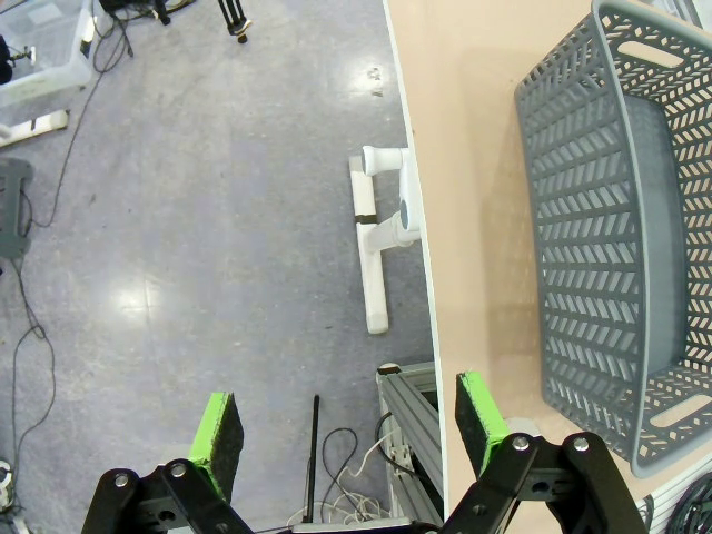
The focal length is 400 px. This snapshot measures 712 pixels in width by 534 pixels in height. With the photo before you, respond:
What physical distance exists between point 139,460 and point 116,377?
0.968 feet

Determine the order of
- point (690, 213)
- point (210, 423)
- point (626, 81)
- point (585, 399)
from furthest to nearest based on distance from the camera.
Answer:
1. point (690, 213)
2. point (626, 81)
3. point (585, 399)
4. point (210, 423)

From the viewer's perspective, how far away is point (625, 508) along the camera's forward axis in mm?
64

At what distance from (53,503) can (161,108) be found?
1541 millimetres

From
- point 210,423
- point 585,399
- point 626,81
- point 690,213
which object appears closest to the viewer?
point 210,423

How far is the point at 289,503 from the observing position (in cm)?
116.5

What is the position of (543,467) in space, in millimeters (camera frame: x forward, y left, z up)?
(87, -49, -51)

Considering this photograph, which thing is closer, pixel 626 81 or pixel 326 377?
pixel 626 81

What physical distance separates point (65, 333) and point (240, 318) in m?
0.63

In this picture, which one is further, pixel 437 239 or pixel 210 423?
pixel 437 239

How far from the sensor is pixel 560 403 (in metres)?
0.27

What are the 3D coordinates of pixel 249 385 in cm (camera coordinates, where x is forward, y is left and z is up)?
(114.4, 31.7, -34.4)

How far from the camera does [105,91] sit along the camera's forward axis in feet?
3.46

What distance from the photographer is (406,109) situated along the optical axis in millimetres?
288

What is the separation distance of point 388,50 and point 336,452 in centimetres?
129.2

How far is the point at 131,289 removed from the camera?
3.602ft

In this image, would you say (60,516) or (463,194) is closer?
(463,194)

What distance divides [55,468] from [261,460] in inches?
33.29

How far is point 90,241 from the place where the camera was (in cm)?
107.5

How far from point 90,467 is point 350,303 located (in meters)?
1.11

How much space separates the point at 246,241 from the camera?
3.706 feet

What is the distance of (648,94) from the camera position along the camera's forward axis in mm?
301

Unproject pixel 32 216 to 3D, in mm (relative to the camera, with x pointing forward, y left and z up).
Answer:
(1040, 1093, 184)
